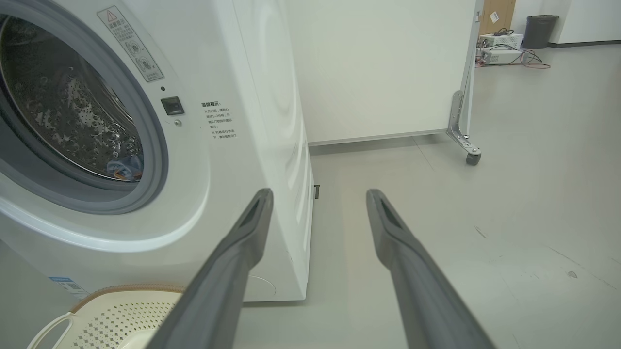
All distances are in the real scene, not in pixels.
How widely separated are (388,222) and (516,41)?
4.041 meters

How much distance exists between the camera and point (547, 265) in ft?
1.736

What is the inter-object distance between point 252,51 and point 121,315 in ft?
1.969

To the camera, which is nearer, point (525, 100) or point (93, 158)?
point (93, 158)

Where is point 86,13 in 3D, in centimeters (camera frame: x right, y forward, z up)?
(-23.7, 24.1, 19.2)

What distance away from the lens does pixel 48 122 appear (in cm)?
50.8

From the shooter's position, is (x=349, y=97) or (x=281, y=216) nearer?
(x=281, y=216)

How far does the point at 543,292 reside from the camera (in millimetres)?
483

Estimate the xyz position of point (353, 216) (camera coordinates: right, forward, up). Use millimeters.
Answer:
(147, 779, -78)

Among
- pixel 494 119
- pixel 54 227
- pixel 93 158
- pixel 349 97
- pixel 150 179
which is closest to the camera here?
pixel 150 179

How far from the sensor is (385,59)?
0.896m

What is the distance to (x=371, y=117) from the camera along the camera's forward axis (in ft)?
3.359

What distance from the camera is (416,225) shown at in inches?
27.72

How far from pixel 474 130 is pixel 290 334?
1.231m

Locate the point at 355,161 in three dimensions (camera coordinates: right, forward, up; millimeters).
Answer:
(212, 1086, 146)

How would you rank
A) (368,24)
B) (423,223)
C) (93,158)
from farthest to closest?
(368,24), (423,223), (93,158)

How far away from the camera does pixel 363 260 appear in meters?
0.633

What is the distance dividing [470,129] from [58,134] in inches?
59.94

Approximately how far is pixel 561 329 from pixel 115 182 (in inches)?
35.53

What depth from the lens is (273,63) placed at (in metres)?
0.419

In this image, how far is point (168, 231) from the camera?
0.424 metres

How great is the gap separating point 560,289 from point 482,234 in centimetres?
19.2

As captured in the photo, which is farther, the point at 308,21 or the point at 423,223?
the point at 308,21
